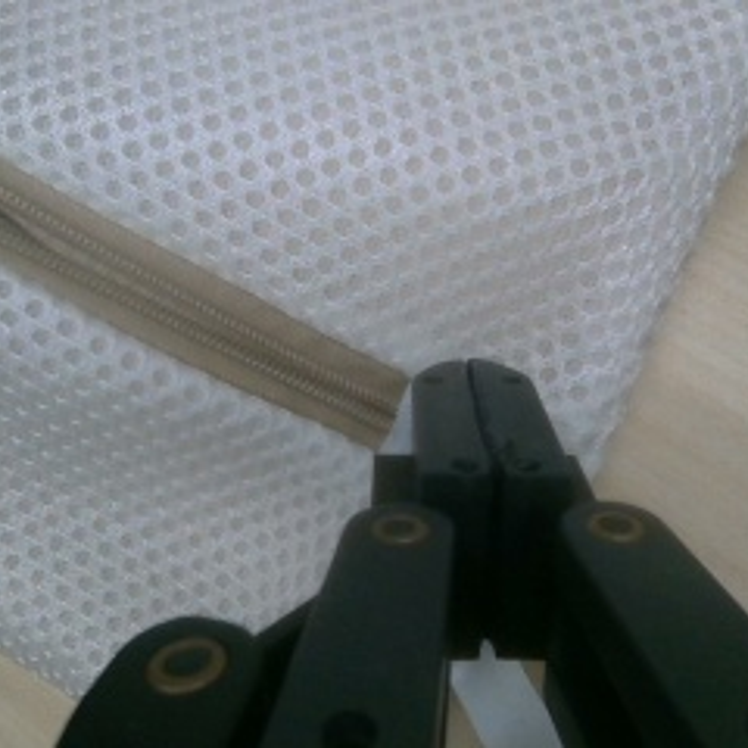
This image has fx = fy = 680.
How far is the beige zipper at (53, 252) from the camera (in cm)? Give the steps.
Actual size: about 1.3 cm
Opposite edges: (39, 279), (80, 205)
Size in pixels = sqrt((80 - 39)^2 + (279 - 205)^2) = 85 px
Distance from the camera = focal length * actual size / size in pixels = 680 * 1.3 / 85 = 10.4 cm
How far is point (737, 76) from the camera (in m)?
0.11
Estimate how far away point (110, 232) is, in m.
0.10
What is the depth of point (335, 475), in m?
0.10
